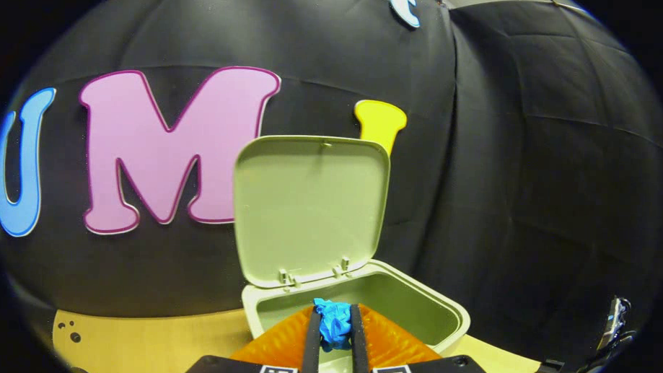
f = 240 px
| the surface at (200, 305) or the surface at (518, 190) nearer camera | the surface at (200, 305) |
| range to the surface at (273, 67) | 35.0 cm |
| less depth (the surface at (171, 110) vs the surface at (257, 128)) | the surface at (171, 110) |
| the surface at (162, 178) depth value | 30.2 cm |
| the surface at (468, 295) camera depth | 65.0 cm |
| measured distance the surface at (257, 128) to the surface at (273, 67) | 12.9 cm |
